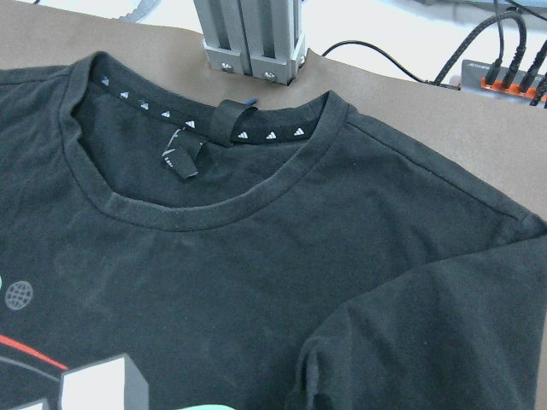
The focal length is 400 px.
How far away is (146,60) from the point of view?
1.005ft

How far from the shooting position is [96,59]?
0.30 meters

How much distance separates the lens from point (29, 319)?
0.788ft

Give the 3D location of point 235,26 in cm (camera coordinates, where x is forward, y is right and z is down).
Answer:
(25.0, -2.5, -11.2)

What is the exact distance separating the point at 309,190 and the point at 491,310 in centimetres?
12.6

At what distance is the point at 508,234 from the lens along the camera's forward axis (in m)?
0.24

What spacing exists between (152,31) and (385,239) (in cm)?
24.2

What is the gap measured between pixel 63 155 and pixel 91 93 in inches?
2.12

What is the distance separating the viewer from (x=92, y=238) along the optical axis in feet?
0.83

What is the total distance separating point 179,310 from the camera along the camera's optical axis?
0.24 meters

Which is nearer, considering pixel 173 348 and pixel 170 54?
pixel 173 348

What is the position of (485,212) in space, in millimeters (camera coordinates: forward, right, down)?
(244, 130, 5)

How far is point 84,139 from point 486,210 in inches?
10.81

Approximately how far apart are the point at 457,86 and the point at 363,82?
145mm

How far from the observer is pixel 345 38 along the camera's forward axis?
0.44 metres

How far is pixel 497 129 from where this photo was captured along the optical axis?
269 mm

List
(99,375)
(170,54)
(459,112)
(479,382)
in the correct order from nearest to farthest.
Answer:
(479,382)
(99,375)
(459,112)
(170,54)

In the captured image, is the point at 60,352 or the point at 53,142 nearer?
the point at 60,352

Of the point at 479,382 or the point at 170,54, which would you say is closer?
the point at 479,382

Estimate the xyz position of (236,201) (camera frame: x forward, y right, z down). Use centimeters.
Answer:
(25.2, -2.4, -0.2)

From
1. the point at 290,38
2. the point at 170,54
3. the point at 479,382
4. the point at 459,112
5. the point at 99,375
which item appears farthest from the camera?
the point at 170,54

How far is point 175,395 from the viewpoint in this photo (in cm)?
21.9

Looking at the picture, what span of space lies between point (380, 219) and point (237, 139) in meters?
0.11
